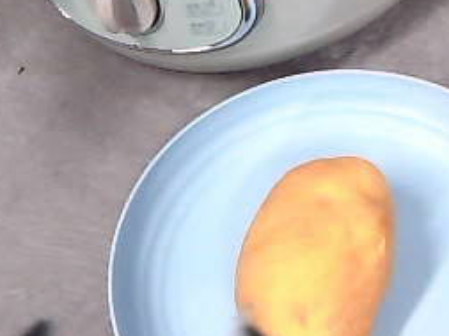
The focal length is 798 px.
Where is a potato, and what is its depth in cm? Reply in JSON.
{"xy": [316, 262], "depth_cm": 31.4}
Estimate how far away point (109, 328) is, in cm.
39.1
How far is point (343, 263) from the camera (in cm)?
31.3
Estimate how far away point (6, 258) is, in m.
0.428
